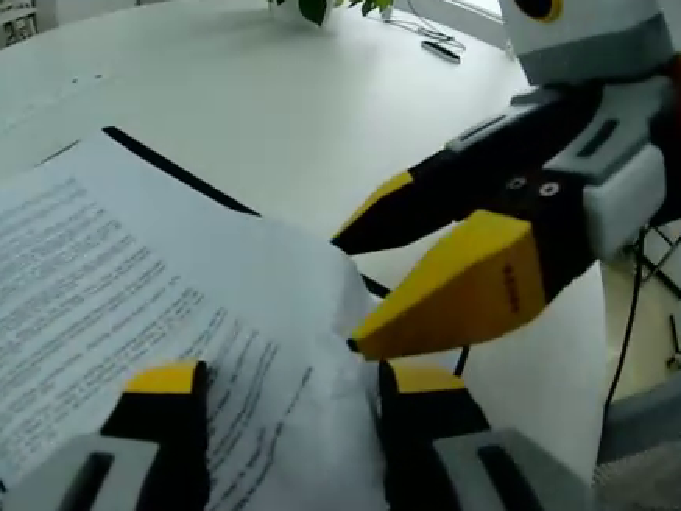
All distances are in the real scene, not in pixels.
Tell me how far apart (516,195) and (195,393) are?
10.5cm

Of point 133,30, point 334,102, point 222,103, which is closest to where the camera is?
point 222,103

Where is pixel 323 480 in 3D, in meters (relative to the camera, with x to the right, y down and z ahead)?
(-0.003, 0.085, 0.103)

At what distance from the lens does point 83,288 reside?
124 mm

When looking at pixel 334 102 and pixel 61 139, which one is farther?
pixel 334 102

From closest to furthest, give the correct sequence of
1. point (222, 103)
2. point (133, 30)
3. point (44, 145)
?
point (44, 145), point (222, 103), point (133, 30)

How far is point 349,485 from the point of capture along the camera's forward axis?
0.337 ft

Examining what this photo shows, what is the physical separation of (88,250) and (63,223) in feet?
0.106

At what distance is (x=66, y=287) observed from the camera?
120 millimetres

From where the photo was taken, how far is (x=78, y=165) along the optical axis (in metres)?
0.175

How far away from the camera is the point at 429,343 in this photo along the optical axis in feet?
0.234

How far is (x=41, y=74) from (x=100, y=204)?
0.386 m

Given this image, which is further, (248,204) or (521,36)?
(248,204)

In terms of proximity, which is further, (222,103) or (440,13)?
(440,13)

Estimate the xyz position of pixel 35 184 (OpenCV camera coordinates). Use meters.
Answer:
(-0.212, -0.042, 0.151)

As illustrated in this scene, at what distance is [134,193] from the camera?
172mm

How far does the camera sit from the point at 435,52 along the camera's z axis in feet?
2.191

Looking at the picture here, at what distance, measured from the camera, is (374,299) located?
6.56 inches

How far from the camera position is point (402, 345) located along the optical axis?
73mm

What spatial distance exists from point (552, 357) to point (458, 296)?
17.1 centimetres

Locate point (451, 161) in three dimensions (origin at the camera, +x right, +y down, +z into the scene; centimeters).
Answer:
(4.7, -3.8, 12.9)

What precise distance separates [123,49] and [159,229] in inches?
17.26

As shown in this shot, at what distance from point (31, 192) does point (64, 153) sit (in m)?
0.051
